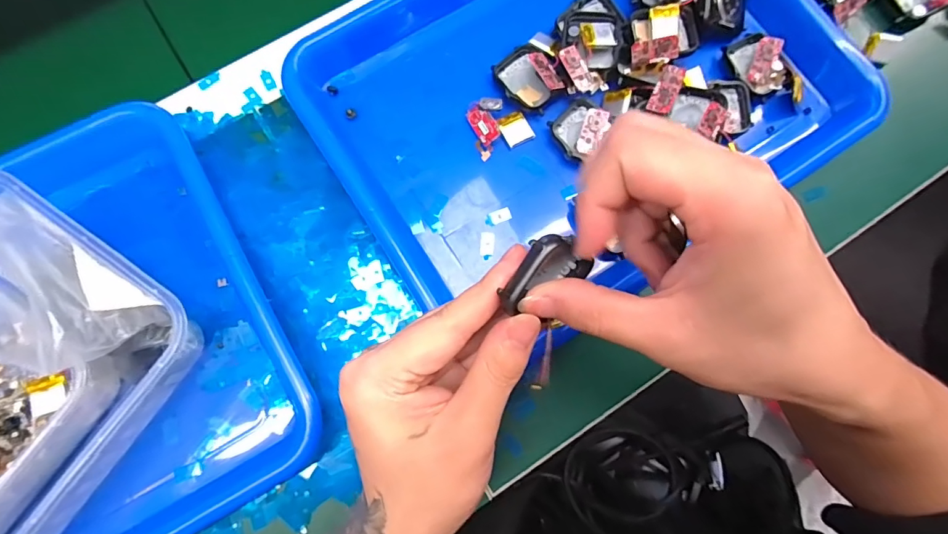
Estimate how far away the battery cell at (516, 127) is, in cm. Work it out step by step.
Edge pixels: (508, 114), (523, 142)
True size ≈ 2.1 cm
Size in the image = √((523 − 508)² + (142 − 114)²) = 32 px
Focal length ≈ 450 px
Distance = focal length × true size / size in the image = 450 × 2.1 / 32 = 29.5 cm
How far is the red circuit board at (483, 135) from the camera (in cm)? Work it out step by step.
Edge pixels: (472, 105), (490, 156)
True size ≈ 3.6 cm
Size in the image = √((490 − 472)² + (156 − 105)²) = 54 px
Distance = focal length × true size / size in the image = 450 × 3.6 / 54 = 30.0 cm
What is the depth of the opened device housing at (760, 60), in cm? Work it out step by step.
Edge pixels: (729, 63), (785, 63)
True size ≈ 3.8 cm
Size in the image = 785 − 729 = 56 px
Distance = focal length × true size / size in the image = 450 × 3.8 / 56 = 30.5 cm
